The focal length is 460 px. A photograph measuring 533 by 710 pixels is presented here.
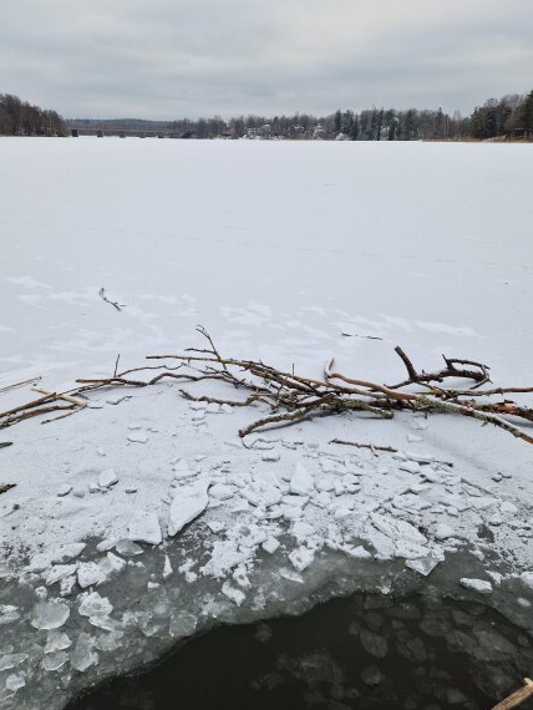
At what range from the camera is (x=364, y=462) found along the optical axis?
3.35m

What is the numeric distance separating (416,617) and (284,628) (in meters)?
0.64

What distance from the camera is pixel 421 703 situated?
188 centimetres

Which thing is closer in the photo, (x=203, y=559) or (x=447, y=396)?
(x=203, y=559)

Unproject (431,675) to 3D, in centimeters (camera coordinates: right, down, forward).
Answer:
(70, 136, 198)

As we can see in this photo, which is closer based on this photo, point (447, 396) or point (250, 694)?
point (250, 694)

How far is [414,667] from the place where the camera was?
202 cm

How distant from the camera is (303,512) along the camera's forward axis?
289cm

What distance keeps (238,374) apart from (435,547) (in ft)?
8.15

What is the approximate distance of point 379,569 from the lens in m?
2.52

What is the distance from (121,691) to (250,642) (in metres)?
0.58

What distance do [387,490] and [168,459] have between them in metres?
1.53

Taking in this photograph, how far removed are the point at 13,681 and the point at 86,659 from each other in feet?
0.96

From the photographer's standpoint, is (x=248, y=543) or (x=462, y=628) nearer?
(x=462, y=628)

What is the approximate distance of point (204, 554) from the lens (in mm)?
2580

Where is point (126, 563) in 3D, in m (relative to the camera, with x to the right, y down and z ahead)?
(-0.76, 1.14, 2.49)

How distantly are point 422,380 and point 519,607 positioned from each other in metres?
2.17

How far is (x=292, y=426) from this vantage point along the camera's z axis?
12.4 feet

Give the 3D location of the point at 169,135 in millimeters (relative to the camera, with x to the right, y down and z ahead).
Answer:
(-16474, -37315, 78458)

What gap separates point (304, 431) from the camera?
3721 mm

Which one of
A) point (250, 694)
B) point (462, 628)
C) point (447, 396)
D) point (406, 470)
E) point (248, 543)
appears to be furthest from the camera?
point (447, 396)

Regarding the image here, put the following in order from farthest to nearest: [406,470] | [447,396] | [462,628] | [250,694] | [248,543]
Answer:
[447,396] → [406,470] → [248,543] → [462,628] → [250,694]

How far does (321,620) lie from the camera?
7.30 ft
